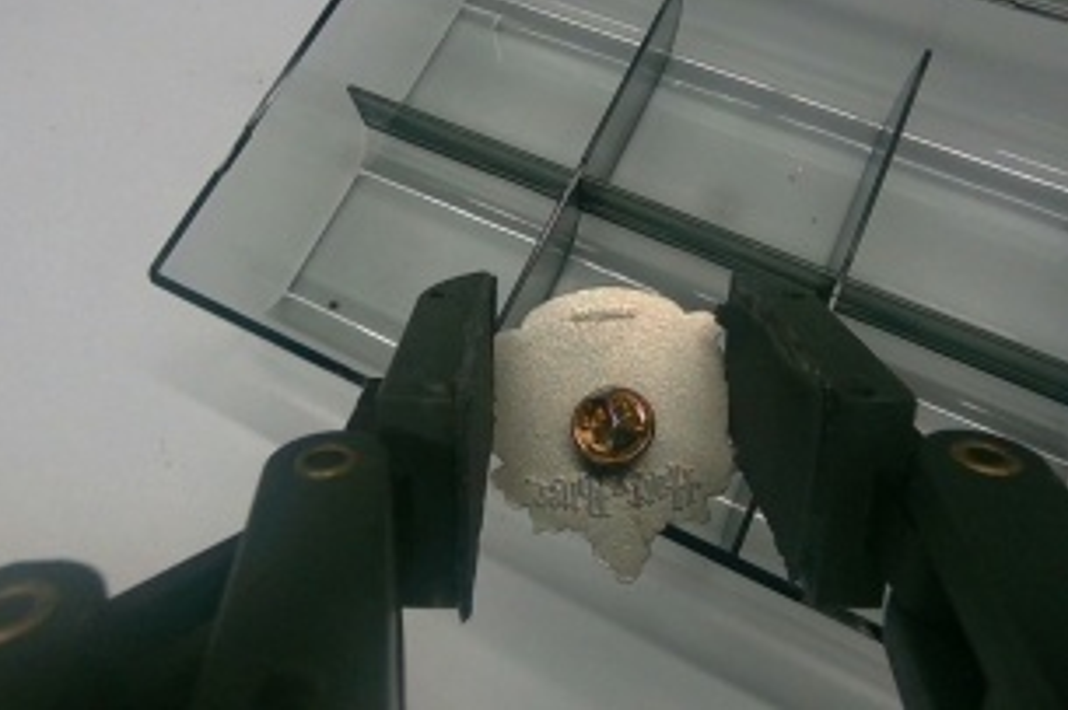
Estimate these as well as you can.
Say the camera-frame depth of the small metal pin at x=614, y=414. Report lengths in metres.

~0.097 m.

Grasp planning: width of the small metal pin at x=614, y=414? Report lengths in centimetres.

~1.0 cm.

